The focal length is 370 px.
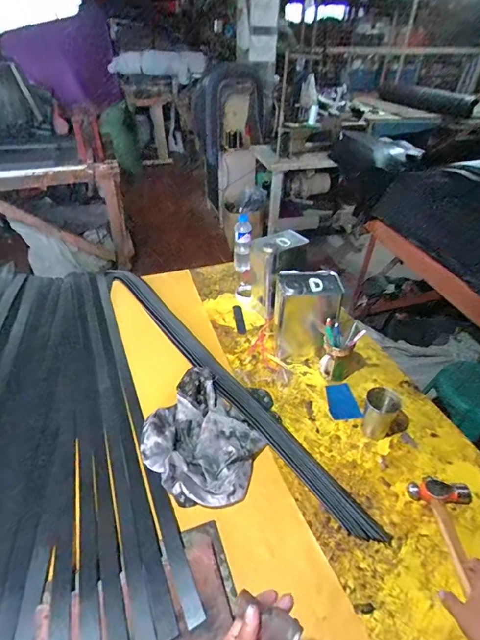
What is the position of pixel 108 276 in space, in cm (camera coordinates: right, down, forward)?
(-46.5, -15.6, 131.2)

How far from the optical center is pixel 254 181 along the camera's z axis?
107.70 inches

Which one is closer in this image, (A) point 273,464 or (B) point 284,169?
(A) point 273,464

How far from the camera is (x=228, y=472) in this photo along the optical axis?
0.707 metres

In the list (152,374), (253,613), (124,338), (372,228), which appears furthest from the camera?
(372,228)

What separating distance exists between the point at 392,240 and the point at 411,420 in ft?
3.084

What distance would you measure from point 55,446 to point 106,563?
24.9 cm

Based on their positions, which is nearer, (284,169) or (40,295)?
(40,295)

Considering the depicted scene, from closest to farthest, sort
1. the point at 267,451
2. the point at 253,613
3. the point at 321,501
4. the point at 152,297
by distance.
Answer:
1. the point at 253,613
2. the point at 321,501
3. the point at 267,451
4. the point at 152,297

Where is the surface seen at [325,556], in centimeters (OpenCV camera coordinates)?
(14.8, 41.1, 64.1)

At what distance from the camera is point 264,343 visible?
1.041 meters

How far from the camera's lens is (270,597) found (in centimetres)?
41.3

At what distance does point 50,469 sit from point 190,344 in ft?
1.494

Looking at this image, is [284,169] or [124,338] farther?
[284,169]

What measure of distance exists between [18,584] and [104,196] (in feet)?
7.099

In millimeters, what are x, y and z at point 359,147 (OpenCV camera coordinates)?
(788, -1138, 2442)

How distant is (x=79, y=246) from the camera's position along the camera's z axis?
91.87 inches

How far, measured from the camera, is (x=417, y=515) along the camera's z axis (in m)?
0.688

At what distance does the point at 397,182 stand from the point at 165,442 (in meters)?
2.343

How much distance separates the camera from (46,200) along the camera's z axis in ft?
7.225

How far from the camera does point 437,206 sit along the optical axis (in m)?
2.300

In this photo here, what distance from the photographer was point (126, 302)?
1179 millimetres

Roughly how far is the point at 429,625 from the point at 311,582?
182mm
